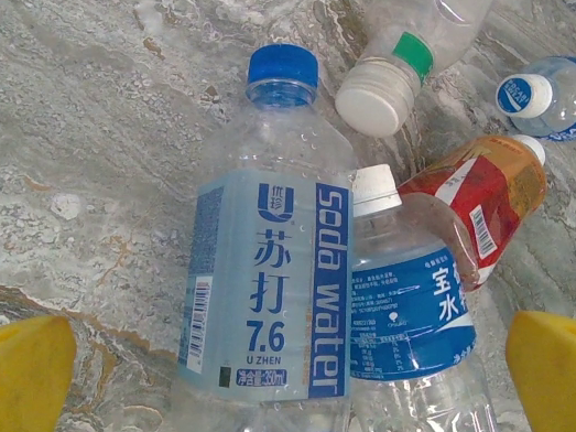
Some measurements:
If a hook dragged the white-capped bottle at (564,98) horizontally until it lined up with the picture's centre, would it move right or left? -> left
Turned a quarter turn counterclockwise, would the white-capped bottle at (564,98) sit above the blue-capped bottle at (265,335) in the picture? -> yes
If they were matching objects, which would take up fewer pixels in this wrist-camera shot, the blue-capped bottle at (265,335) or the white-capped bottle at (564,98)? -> the white-capped bottle
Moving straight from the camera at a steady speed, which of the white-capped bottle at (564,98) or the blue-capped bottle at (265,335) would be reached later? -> the white-capped bottle
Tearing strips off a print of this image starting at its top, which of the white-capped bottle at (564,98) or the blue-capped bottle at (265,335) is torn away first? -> the white-capped bottle
